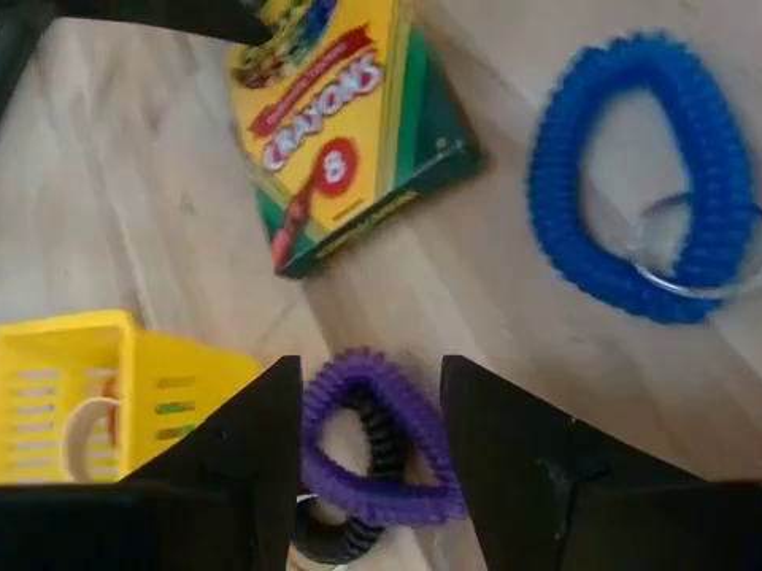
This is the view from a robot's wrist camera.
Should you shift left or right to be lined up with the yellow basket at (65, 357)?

left

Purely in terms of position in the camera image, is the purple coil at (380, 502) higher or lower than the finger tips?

Lower

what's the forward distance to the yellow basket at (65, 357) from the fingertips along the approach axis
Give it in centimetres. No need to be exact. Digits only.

9

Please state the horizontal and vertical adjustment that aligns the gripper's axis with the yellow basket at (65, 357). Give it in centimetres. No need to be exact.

12 to the left and 5 down

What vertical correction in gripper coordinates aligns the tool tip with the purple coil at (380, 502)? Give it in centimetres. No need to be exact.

4 down

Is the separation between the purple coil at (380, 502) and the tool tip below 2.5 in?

Yep

